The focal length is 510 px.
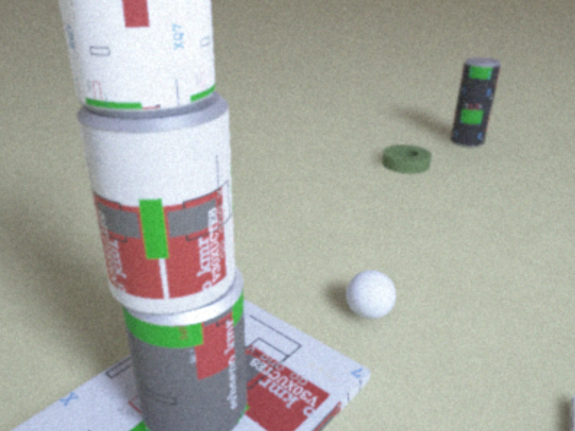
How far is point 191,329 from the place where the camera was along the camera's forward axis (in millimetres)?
275

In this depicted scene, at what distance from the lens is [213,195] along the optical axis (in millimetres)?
251

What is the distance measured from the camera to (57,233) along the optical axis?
57.9 cm

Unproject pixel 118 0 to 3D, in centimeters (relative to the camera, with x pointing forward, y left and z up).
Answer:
(19.5, 6.6, 8.4)

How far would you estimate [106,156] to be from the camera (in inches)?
8.94

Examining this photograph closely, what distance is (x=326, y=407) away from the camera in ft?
1.172

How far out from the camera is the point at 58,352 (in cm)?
41.0

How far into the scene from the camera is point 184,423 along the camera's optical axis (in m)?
0.309

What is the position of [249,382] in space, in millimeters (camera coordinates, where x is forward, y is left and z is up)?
(375, 29, -125)

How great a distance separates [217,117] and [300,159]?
554 millimetres

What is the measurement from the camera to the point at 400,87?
1.178m
